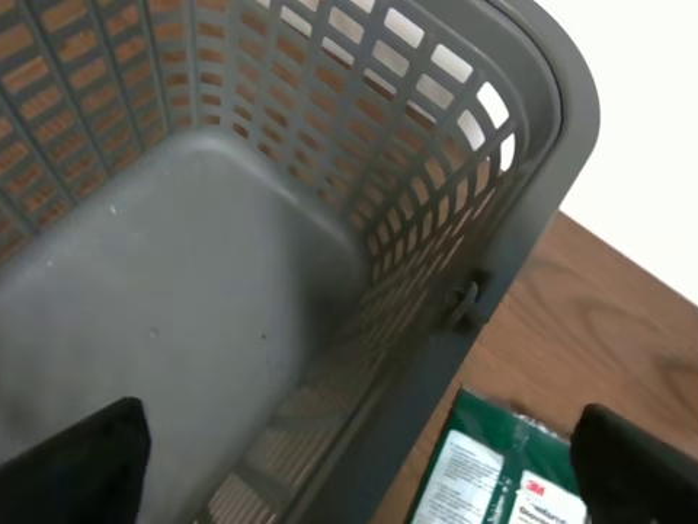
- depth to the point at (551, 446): 0.42 meters.
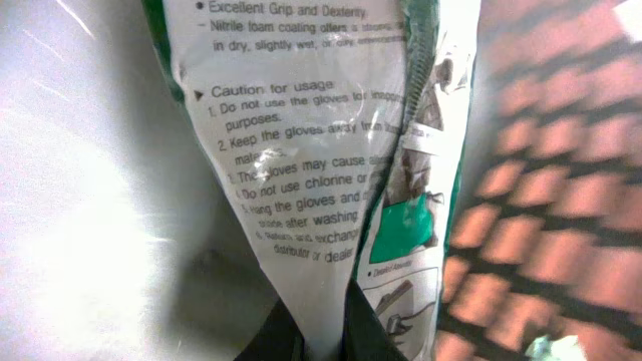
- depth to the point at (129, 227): 0.15 meters.
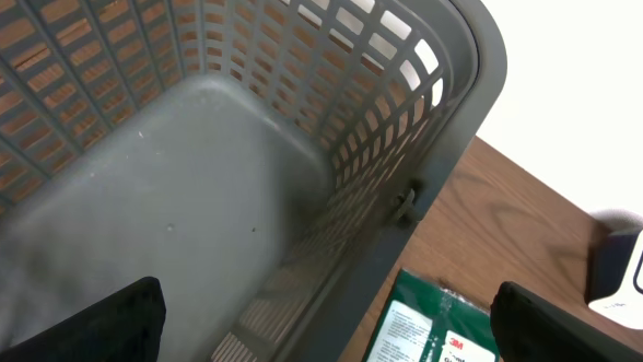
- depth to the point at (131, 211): 0.38 meters.
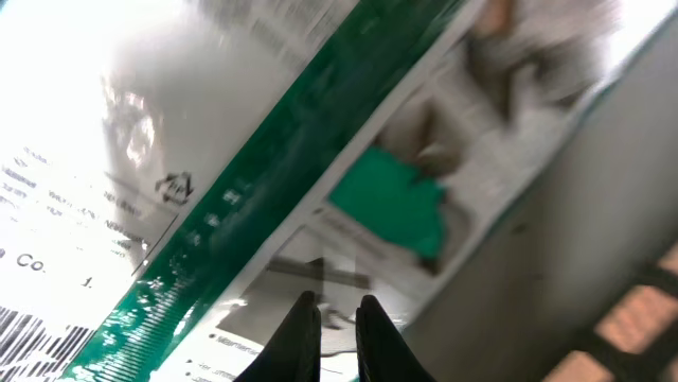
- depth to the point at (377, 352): 0.06 meters.
